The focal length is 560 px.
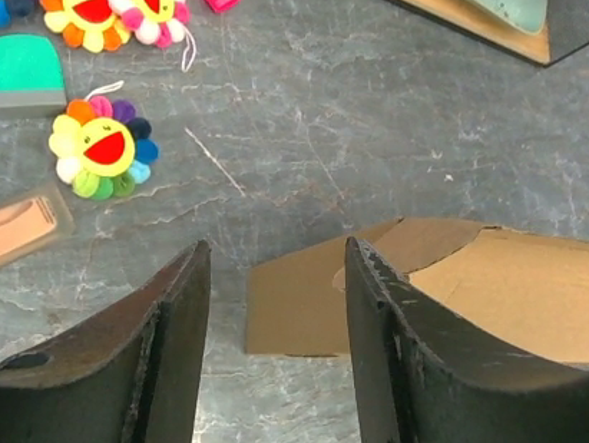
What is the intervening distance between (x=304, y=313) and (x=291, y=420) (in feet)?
0.367

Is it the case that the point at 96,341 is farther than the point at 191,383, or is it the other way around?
the point at 191,383

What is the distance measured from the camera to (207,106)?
0.428 metres

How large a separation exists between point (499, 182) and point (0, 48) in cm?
45.0

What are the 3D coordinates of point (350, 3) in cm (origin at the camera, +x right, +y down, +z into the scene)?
(5.3, -20.7, 52.1)

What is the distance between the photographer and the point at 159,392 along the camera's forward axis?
3.61 inches

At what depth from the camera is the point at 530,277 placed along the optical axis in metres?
0.286

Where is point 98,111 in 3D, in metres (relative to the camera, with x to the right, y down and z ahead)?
(-0.132, -0.074, 0.369)

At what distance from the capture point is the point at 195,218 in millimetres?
405

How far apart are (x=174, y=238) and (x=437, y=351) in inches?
13.09

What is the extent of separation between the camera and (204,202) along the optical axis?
1.348 feet

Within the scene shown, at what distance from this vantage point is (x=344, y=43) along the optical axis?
1.663 ft

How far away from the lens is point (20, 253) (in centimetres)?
33.3

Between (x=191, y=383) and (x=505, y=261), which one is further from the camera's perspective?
(x=505, y=261)

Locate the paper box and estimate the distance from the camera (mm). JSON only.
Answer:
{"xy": [562, 297], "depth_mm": 294}

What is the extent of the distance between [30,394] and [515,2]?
2.145 ft

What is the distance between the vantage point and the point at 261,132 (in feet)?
1.464
